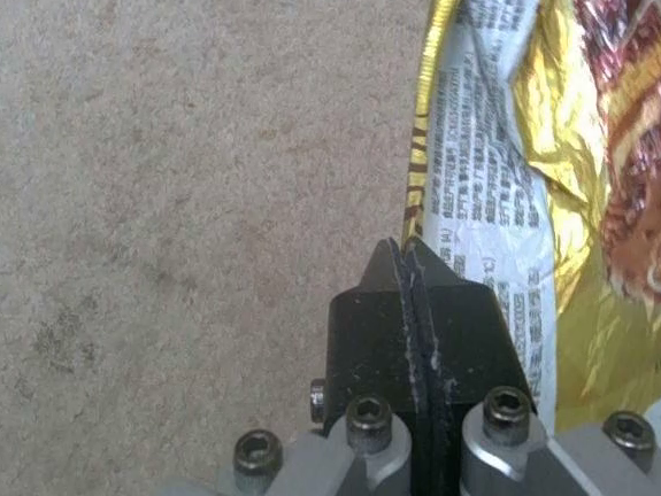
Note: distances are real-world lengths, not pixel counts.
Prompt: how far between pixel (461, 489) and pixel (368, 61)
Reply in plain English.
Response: The estimated distance from pixel (368, 61) to pixel (461, 489) is 22.2 cm.

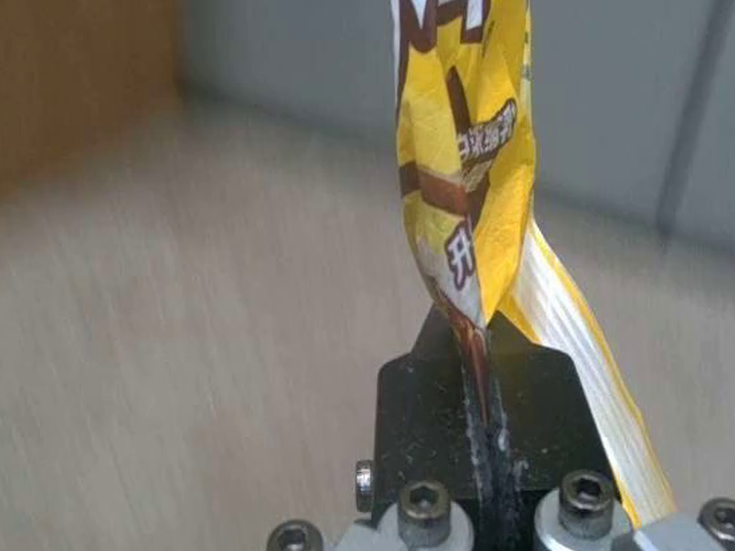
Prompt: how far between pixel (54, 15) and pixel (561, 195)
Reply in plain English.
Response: The estimated distance from pixel (561, 195) to pixel (54, 15) is 46.4 cm.

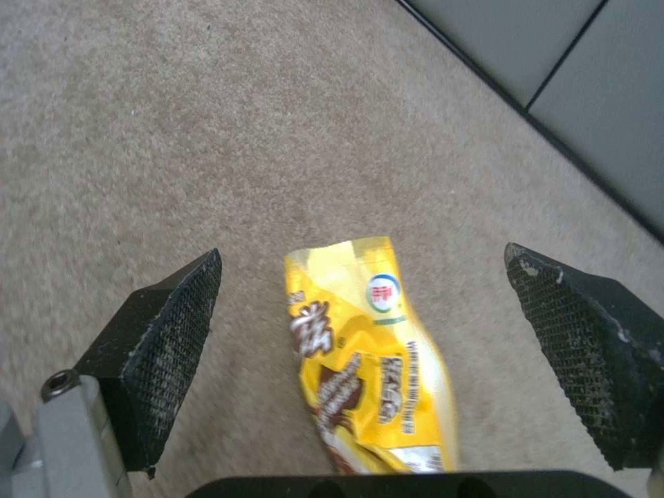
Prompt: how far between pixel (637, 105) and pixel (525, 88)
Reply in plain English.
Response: The estimated distance from pixel (525, 88) to pixel (637, 105) is 14.7 cm.

